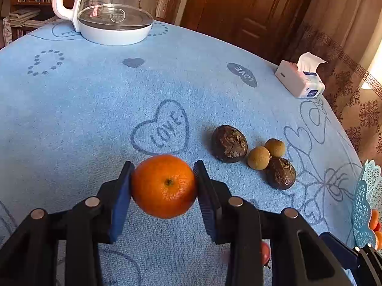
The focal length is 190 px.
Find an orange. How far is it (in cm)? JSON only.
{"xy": [163, 187], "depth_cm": 9.4}
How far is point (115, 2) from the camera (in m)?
0.265
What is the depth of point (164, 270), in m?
0.103
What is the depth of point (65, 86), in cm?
20.0
